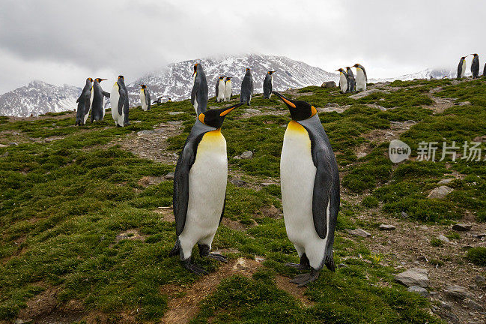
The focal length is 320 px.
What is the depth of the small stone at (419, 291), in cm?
527.3
